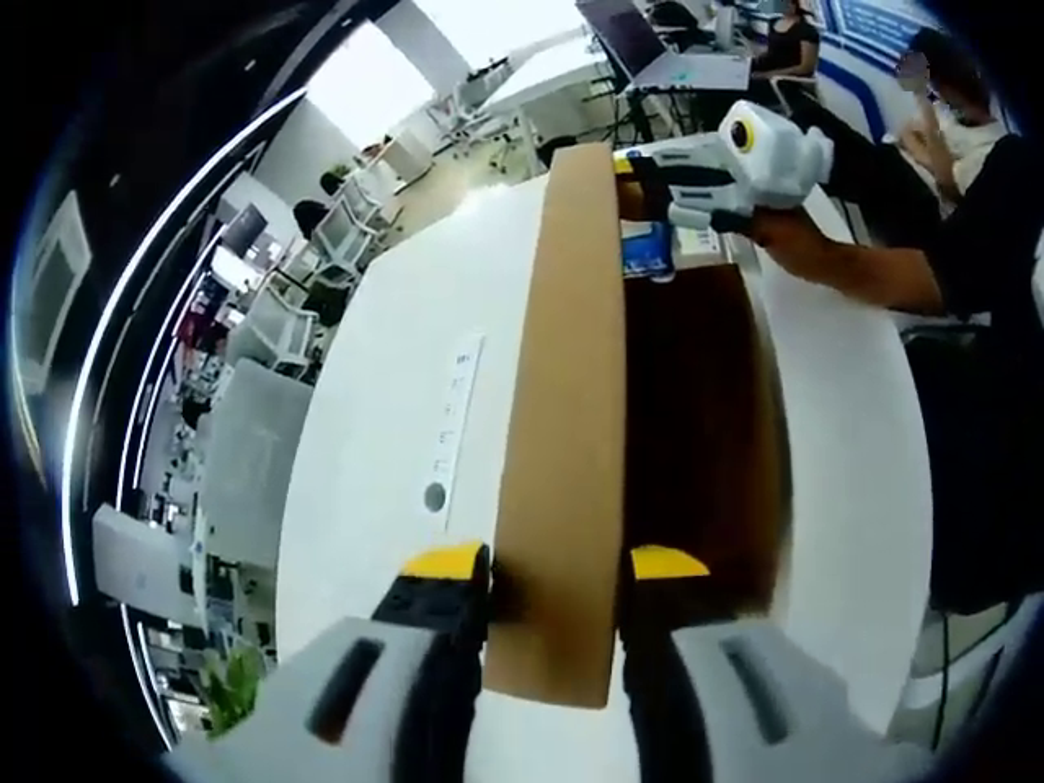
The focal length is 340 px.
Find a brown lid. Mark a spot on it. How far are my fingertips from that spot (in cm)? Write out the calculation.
Where the fingertips would meet: pixel (538, 529), depth ≈ 12.4 cm
Brown lid: pixel (563, 424), depth ≈ 11.5 cm
Ahead = object depth - fingertip depth = 11.5 - 12.4 = -0.9 cm
Right of the fingertips ≈ 0.9 cm
Down from the fingertips ≈ -4.1 cm
Distance = sqrt(ahead^2 + right^2 + down^2) = sqrt((-0.9)^2 + 0.9^2 + (-4.1)^2) = 4.3 cm
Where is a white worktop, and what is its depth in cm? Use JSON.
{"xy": [384, 424], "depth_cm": 56.4}
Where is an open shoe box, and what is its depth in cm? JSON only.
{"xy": [700, 408], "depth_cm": 30.3}
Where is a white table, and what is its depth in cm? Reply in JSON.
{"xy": [393, 392], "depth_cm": 58.9}
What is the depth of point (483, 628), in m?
0.086
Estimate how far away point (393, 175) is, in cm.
352.4
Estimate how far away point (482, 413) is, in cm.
46.2
